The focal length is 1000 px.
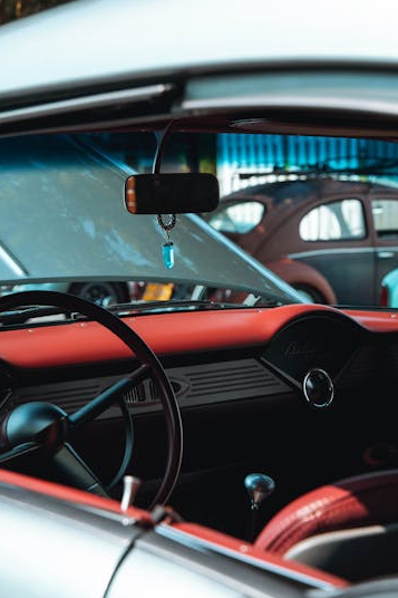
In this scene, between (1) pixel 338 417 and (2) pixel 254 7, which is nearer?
(2) pixel 254 7

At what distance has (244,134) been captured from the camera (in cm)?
219

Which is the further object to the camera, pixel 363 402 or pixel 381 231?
pixel 381 231

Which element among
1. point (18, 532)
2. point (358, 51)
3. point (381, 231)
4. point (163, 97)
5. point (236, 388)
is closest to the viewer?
point (358, 51)

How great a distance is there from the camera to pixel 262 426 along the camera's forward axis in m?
3.22

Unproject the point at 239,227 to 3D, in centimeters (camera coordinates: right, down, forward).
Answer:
(44, -79, 1093)

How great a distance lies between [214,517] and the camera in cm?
292

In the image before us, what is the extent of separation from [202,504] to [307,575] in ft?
5.54

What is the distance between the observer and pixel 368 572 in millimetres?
1309

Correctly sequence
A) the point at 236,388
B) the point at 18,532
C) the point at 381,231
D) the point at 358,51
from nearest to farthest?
the point at 358,51
the point at 18,532
the point at 236,388
the point at 381,231

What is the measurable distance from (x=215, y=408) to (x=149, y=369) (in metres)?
0.90

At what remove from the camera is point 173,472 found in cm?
204

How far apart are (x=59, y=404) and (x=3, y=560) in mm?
1454

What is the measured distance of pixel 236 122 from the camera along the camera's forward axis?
1.69 m

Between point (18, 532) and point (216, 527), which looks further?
point (216, 527)

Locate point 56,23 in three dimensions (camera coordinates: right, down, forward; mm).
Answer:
(-185, -356, 1301)

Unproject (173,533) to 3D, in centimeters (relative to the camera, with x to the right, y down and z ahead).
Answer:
(-4, 33, 138)

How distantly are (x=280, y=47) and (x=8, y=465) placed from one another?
1291mm

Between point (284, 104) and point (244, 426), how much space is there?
86.6 inches

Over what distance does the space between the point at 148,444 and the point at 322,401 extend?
22.7 inches

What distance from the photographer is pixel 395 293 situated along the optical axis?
765 centimetres

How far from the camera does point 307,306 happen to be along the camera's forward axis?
3.36m

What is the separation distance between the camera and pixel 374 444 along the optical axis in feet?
10.3
